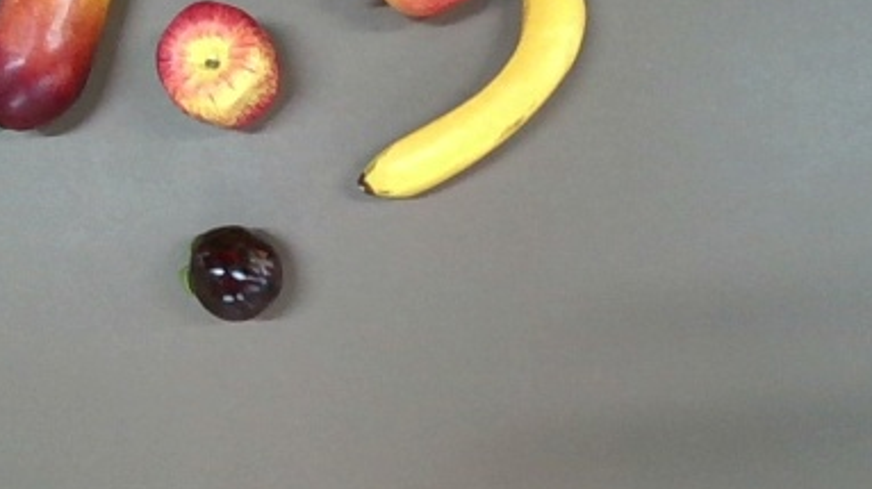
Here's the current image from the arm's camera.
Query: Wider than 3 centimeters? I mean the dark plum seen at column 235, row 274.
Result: yep
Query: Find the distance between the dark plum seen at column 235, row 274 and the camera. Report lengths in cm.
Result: It's about 54.6 centimeters away.
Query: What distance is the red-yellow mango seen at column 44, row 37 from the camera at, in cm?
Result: The depth is 52.7 centimeters.
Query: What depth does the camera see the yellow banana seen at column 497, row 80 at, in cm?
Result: Estimated at 54.3 centimeters.
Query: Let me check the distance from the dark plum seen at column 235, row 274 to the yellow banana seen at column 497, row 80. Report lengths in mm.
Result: My estimate is 201 millimeters.
